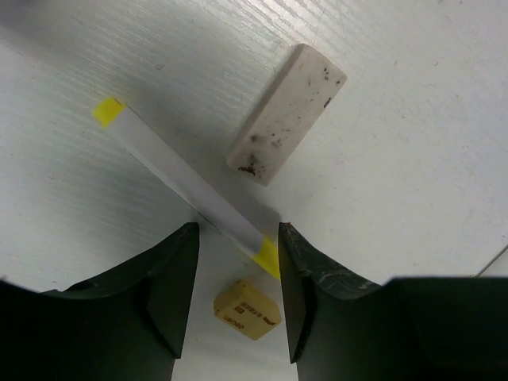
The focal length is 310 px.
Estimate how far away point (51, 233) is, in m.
0.141
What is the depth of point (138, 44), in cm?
11.1
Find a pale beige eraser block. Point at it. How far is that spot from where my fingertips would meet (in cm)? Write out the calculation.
Where the fingertips would meet: pixel (236, 228), depth ≈ 14.9 cm
Pale beige eraser block: pixel (309, 81), depth ≈ 11.5 cm
Forward = object depth - fingertip depth = 11.5 - 14.9 = -3.4 cm
Right of the fingertips ≈ 2.8 cm
Down from the fingertips ≈ -5.8 cm
Straight-line distance = sqrt(forward^2 + right^2 + down^2) = sqrt((-3.4)^2 + 2.8^2 + (-5.8)^2) = 7.3 cm
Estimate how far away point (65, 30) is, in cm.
10.6
